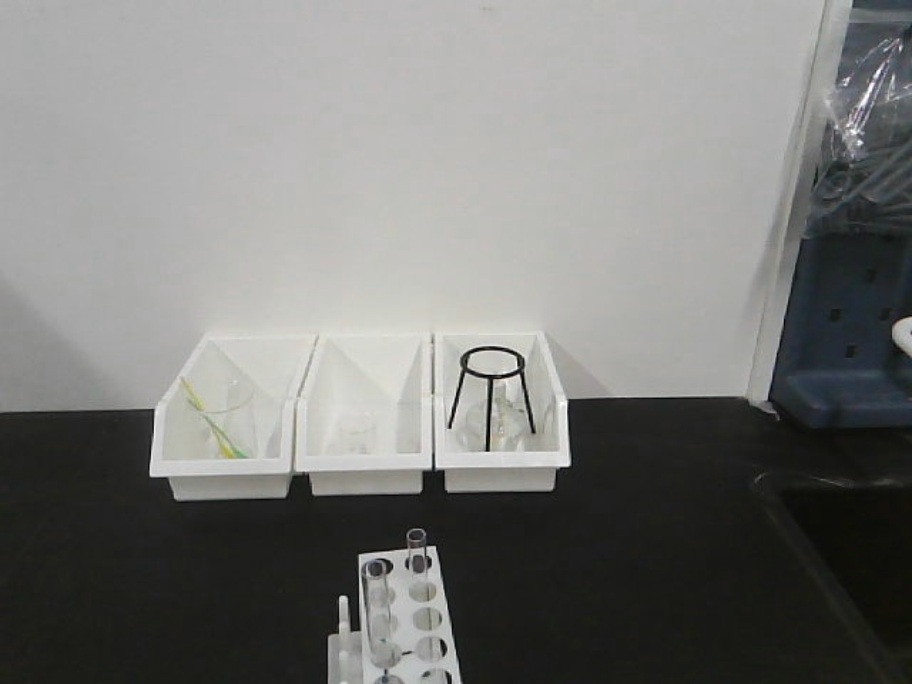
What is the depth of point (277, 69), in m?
0.83
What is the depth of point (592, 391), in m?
1.02
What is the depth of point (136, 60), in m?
0.82
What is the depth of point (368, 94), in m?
0.85
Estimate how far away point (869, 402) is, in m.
0.94
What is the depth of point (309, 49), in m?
0.83
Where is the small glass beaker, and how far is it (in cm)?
(358, 428), 94.6 cm
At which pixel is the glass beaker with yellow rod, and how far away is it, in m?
(227, 411), 0.981 m
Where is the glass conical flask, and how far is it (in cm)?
(508, 432), 91.6 cm
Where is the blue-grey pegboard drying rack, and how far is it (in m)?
(838, 366), 0.999 m
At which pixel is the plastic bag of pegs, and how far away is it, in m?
(864, 166), 0.820 m
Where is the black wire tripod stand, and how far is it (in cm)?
(519, 371), 98.7 cm
